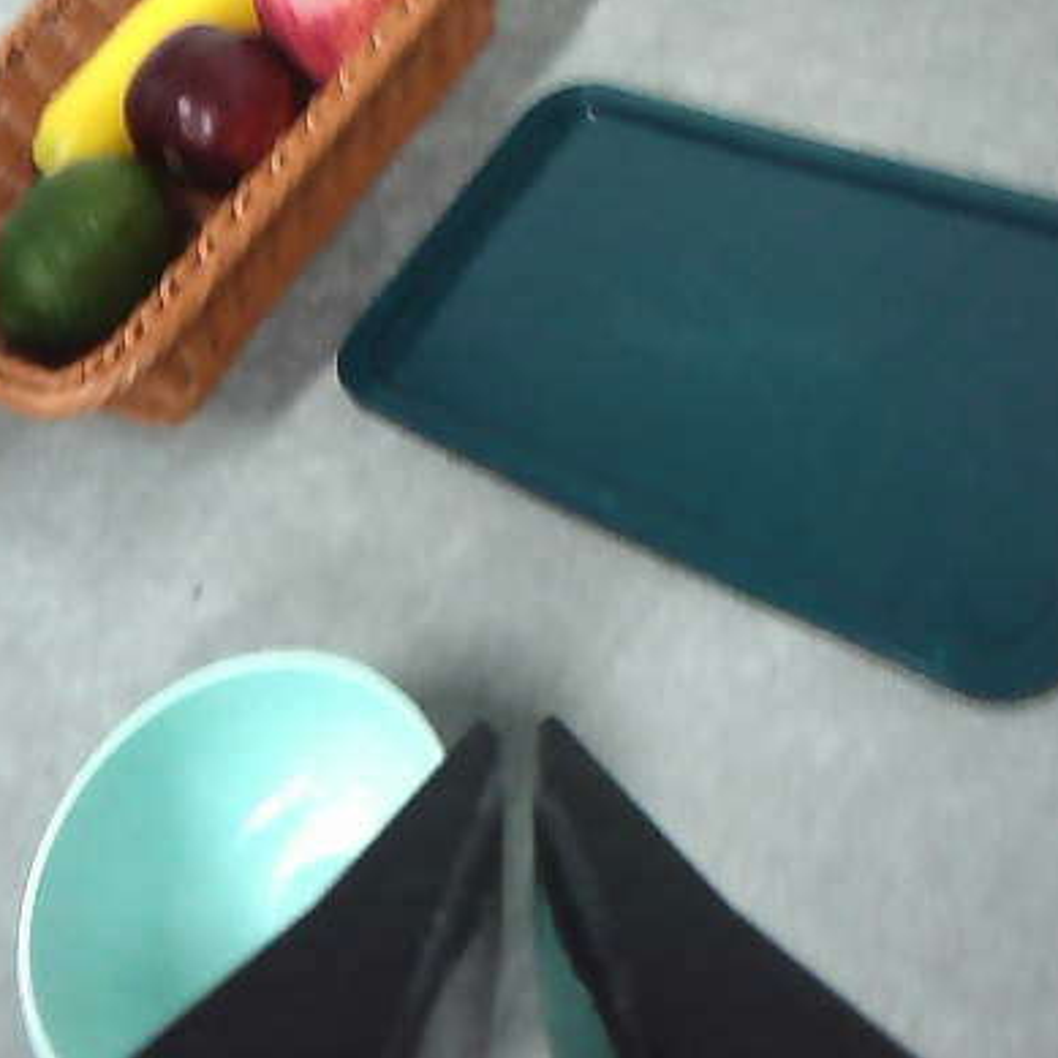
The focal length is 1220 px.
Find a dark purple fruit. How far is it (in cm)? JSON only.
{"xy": [210, 104], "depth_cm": 46.4}
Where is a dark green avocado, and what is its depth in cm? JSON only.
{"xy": [77, 251], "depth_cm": 44.5}
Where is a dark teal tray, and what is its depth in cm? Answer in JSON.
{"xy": [817, 376], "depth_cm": 38.5}
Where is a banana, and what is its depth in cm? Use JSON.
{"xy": [156, 39], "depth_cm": 50.8}
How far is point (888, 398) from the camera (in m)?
0.373
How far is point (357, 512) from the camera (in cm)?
41.7
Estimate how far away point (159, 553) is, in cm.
43.5
